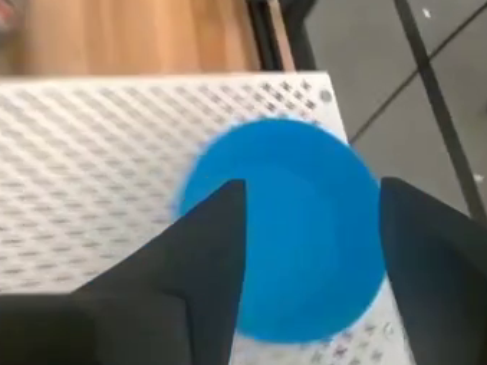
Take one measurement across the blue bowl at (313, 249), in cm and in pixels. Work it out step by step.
True size ≈ 12.2 cm
Opposite edges: (241, 126), (345, 327)
Size in pixels = √((345 − 241)² + (327 − 126)²) = 226 px
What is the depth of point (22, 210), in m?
0.260
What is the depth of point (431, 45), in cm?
194.5
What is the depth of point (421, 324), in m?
0.084
